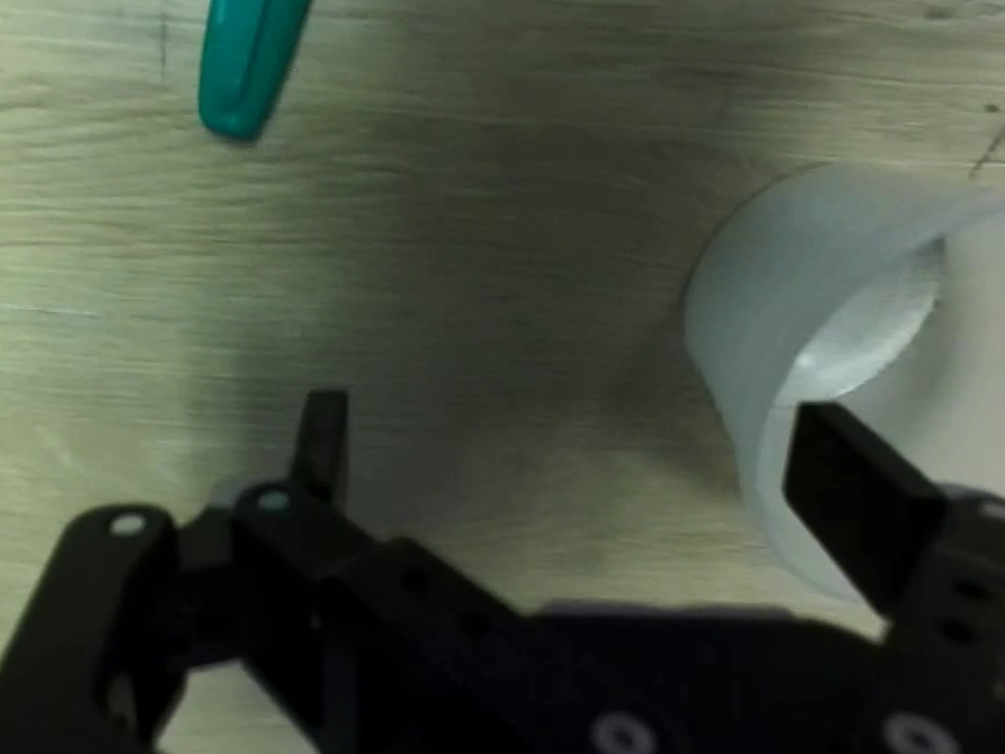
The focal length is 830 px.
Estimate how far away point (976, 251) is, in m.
0.246
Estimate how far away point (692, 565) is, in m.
0.302
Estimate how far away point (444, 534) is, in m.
0.286
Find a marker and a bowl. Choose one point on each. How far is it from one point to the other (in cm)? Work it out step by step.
Marker: pixel (257, 38), depth ≈ 19.9 cm
Bowl: pixel (768, 303), depth ≈ 19.8 cm
Offset in the image plane ≈ 13.8 cm
Depth offset = 19.9 − 19.8 = 0.1 cm
Total distance = √(offset in the image plane² + depth offset²) = √(13.8² + 0.1²) = 13.8 cm
